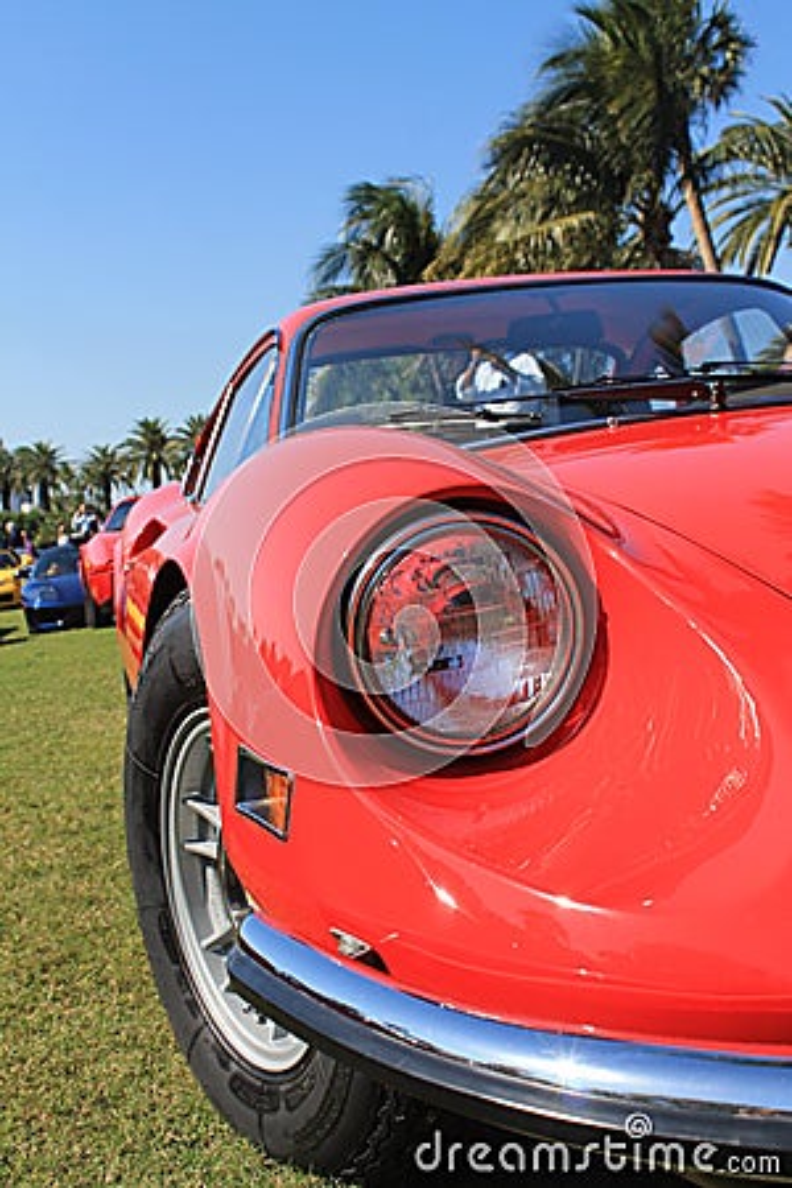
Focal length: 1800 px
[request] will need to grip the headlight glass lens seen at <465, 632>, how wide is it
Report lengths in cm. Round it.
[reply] 18 cm
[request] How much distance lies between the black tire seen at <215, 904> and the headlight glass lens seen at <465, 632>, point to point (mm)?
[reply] 562 mm
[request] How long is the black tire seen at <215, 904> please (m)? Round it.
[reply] 0.55 m
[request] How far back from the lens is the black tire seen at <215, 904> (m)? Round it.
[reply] 1.79 m
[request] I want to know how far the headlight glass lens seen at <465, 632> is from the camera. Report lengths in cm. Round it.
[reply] 136 cm
